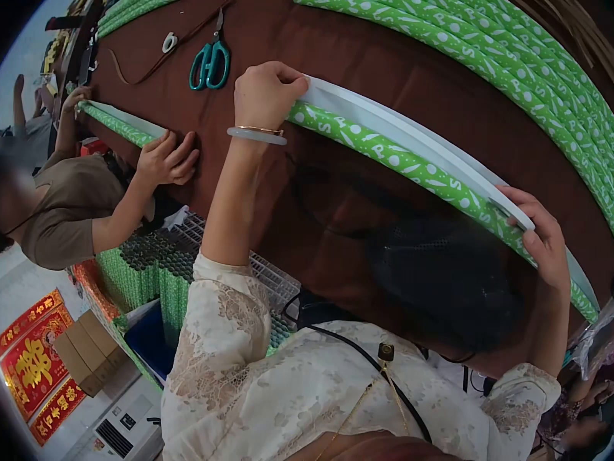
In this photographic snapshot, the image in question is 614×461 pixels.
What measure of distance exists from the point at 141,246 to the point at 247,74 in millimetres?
1069

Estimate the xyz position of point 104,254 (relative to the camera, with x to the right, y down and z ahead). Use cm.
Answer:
(-114.2, 12.8, 95.0)

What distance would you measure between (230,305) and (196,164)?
0.829ft

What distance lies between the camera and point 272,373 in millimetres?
195

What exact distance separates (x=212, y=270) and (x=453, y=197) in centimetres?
30.1

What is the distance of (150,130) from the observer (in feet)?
1.212

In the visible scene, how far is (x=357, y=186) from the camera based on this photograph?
0.953 ft

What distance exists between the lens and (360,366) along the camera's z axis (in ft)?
0.723

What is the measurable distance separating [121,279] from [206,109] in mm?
1120

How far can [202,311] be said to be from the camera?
0.772ft

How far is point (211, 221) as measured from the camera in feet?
0.892

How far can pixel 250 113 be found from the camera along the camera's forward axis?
21.1cm

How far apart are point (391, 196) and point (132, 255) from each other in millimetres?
1108

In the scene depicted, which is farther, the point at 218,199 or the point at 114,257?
the point at 114,257

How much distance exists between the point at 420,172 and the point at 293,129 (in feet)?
0.557

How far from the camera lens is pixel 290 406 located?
0.544ft

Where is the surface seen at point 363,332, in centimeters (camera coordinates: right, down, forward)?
(8.8, 16.1, 34.0)

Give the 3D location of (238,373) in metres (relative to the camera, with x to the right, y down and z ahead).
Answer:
(-0.071, 0.140, 0.196)

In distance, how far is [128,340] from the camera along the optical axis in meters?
0.855
